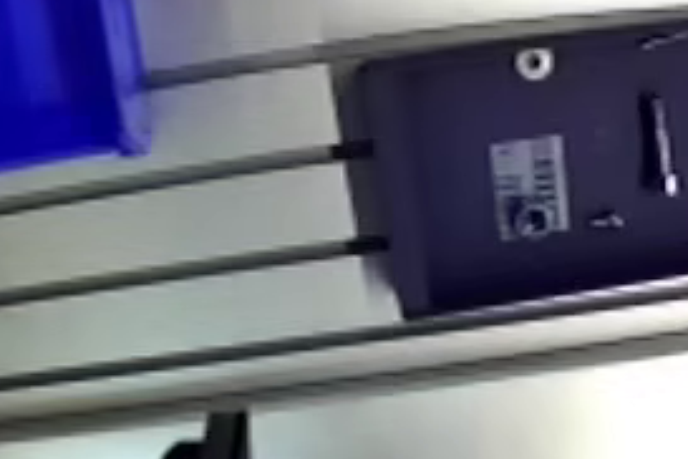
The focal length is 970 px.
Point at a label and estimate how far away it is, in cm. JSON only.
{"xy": [525, 160], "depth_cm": 46.5}
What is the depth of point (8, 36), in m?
0.44
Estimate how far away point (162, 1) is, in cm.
43.9
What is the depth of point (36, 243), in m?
0.49
